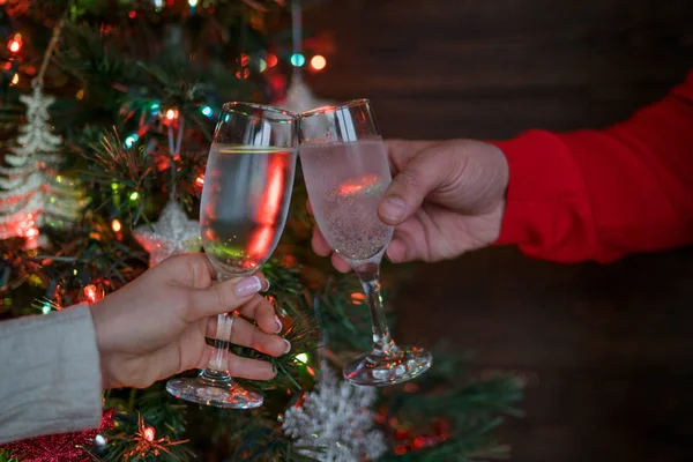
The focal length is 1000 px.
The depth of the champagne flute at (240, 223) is 28 inches.
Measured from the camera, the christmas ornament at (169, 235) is 31 inches away.
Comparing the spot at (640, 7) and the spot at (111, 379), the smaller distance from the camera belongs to the spot at (111, 379).
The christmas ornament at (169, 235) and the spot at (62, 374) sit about 7 inches from each other.
